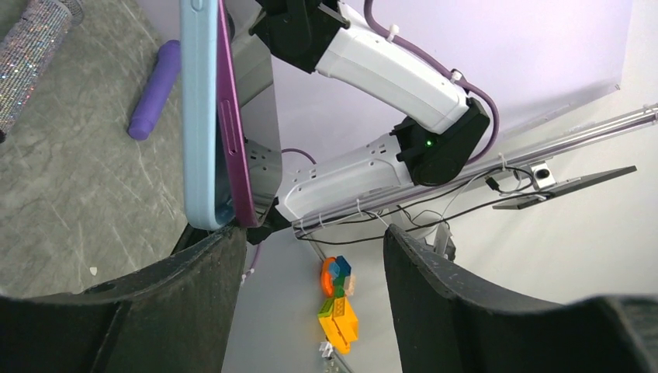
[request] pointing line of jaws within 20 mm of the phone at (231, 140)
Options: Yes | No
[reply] No
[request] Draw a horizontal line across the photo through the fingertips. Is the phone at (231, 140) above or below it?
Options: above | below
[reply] above
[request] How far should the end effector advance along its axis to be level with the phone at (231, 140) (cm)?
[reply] 0.7 cm
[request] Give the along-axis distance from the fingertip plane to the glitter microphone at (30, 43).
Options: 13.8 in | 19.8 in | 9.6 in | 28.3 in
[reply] 9.6 in
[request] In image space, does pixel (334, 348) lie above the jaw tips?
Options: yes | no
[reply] no
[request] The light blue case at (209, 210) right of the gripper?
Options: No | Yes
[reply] No
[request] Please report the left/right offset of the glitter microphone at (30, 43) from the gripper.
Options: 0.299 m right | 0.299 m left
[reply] 0.299 m left
